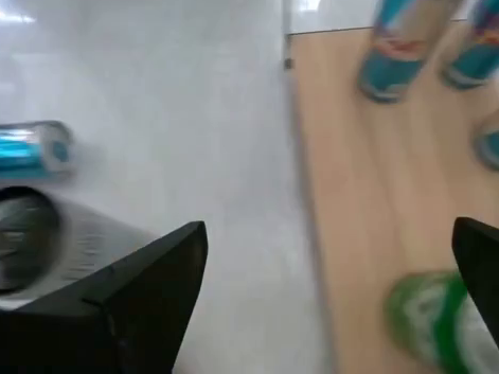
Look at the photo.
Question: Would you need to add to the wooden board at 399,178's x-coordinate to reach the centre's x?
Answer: no

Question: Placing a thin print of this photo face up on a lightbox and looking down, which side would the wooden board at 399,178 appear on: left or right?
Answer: right

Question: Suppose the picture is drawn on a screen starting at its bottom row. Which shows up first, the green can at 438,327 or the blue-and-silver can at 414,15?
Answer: the green can

